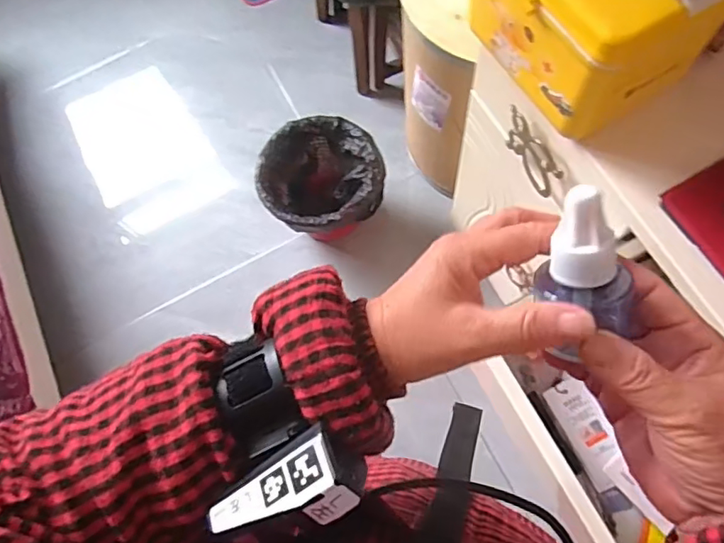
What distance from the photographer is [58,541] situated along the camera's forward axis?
0.801ft

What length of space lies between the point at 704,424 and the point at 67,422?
0.938 feet

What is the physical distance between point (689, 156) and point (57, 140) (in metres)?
1.526

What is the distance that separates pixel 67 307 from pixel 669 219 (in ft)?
4.405

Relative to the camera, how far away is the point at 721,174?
560 millimetres

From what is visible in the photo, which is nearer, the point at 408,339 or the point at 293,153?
the point at 408,339

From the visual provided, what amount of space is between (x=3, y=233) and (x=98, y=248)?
0.726ft

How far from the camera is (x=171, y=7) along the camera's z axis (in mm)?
1669

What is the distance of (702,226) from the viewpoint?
529 mm

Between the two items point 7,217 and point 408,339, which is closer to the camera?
point 408,339

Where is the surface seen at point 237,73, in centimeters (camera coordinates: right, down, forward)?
(-35.8, -56.9, 154.9)

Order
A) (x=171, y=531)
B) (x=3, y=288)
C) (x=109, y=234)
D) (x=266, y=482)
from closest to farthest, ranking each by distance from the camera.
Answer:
(x=266, y=482), (x=171, y=531), (x=3, y=288), (x=109, y=234)

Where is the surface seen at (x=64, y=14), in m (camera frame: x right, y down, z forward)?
(-0.935, -0.808, 1.679)

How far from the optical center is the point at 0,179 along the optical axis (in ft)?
4.390

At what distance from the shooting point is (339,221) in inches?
43.86

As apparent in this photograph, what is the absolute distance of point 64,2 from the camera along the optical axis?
1.674 m

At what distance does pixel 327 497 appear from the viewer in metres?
0.224

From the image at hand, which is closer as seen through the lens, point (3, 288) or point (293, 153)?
point (3, 288)

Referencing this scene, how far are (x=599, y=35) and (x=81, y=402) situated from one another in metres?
0.457

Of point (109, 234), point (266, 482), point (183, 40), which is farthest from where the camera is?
point (183, 40)

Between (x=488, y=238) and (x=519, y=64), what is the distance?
38.9cm

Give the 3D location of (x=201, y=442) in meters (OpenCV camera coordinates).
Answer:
(-0.072, 0.077, 0.248)

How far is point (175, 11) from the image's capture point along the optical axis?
1.660 m
